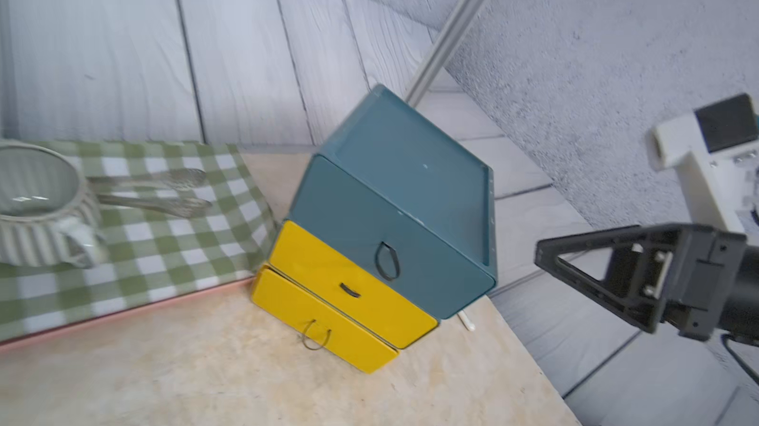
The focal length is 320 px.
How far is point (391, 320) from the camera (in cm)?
34.7
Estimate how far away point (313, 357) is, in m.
0.404
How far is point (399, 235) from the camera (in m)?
0.272
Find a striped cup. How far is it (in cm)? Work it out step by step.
Location: (44, 218)
Edge pixels: (14, 141), (35, 266)
Size in the image = √((35 − 14)² + (266 − 141)²) = 127 px
Physical size ≈ 11.2 cm
Depth = focal length × physical size / size in the image = 320 × 11.2 / 127 = 28.2 cm
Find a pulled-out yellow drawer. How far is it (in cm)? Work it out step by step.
Location: (329, 329)
Edge pixels: (254, 283), (383, 364)
Size in the image = √((383 − 254)² + (364 − 283)²) = 152 px
Physical size ≈ 18.4 cm
Depth = focal length × physical size / size in the image = 320 × 18.4 / 152 = 38.7 cm
